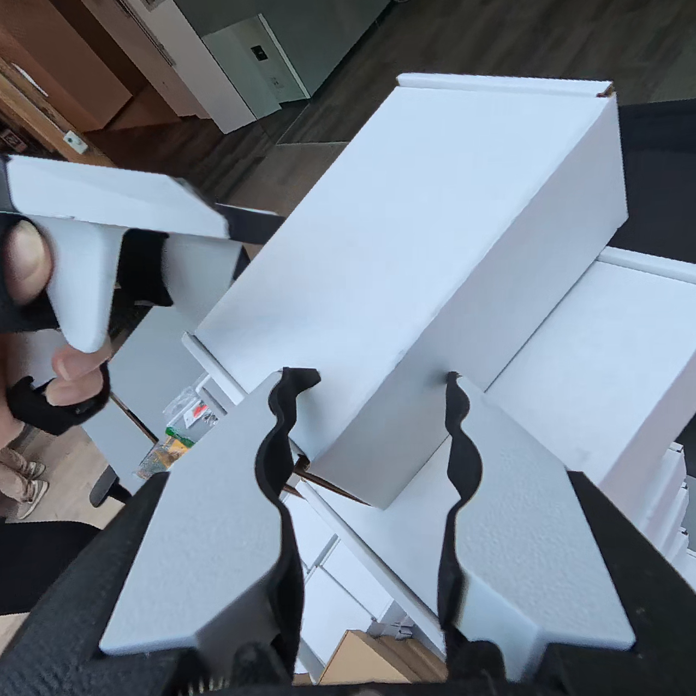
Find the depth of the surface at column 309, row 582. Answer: 29.3 inches
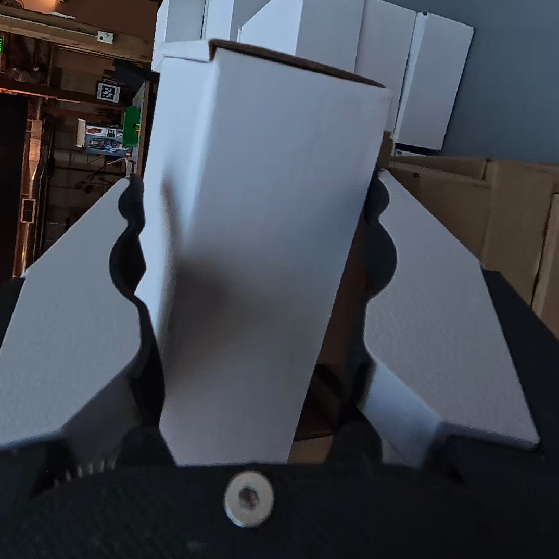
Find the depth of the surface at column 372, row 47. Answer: 12.0 inches
